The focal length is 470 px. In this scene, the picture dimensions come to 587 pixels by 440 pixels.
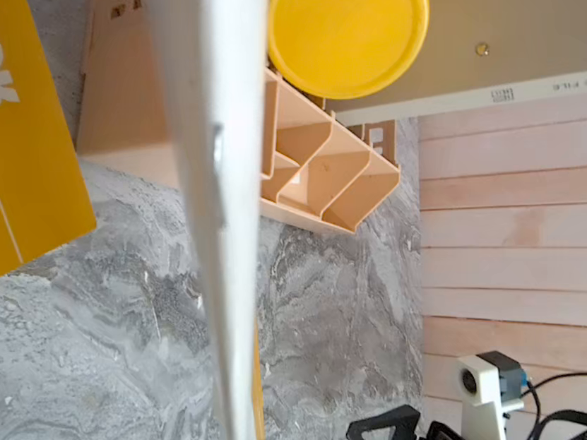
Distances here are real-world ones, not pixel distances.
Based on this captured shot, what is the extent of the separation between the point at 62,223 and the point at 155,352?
138mm

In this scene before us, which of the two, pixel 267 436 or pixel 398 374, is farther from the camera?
pixel 398 374

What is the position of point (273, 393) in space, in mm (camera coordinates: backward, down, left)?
(-455, 152, 23)

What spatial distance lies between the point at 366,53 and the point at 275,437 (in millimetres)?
340

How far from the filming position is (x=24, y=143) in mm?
204

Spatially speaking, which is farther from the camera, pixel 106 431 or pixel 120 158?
pixel 106 431

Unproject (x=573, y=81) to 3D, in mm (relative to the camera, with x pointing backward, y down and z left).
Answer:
(-318, -82, -173)

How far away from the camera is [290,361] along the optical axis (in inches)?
19.10

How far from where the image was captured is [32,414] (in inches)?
9.81

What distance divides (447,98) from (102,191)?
0.812ft

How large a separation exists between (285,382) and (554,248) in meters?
0.569

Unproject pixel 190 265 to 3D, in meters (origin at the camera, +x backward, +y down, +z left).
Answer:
(-0.360, 0.032, 0.081)

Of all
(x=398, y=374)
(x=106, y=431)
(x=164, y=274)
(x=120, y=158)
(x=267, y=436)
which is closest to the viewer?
(x=120, y=158)

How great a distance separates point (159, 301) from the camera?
1.096 feet

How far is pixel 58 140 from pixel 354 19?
17.1 cm

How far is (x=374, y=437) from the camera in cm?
48.7

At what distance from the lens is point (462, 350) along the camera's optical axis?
2.924ft

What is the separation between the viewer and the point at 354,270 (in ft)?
2.063

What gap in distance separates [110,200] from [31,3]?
0.384 feet

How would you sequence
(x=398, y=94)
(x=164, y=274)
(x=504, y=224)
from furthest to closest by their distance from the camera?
1. (x=504, y=224)
2. (x=398, y=94)
3. (x=164, y=274)

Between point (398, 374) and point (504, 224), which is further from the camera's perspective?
point (504, 224)

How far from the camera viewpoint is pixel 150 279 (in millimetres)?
326

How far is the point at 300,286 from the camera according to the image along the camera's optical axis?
50.8 centimetres
